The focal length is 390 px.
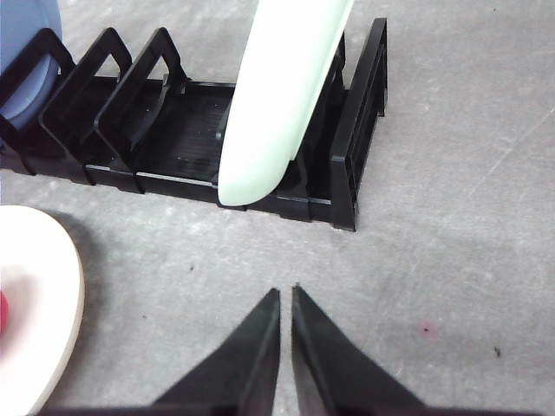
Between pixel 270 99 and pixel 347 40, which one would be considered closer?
pixel 270 99

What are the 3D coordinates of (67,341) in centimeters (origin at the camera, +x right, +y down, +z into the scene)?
(-13.5, 8.3, 24.4)

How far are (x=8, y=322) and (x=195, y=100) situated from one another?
0.231 metres

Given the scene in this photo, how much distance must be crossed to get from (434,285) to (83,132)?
29.5cm

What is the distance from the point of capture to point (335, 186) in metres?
0.228

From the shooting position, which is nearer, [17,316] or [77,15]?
[17,316]

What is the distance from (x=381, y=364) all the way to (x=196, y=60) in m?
0.335

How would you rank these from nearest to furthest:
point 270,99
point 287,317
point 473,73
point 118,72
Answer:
point 270,99
point 287,317
point 473,73
point 118,72

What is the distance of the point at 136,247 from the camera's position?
0.299 meters

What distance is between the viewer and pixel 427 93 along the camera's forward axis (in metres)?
0.317

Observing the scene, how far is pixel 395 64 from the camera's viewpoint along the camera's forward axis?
34.2cm

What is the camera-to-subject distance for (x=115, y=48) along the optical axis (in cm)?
33.5

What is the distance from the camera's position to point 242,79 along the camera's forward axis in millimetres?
146

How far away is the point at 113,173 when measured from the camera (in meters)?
0.316

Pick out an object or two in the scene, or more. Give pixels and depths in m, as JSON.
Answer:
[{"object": "fruit", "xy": [2, 312], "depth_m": 0.262}]

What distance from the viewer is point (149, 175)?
30.5cm

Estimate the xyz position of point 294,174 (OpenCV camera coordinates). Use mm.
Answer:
(6, -20, 244)

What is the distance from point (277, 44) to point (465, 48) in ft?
0.848
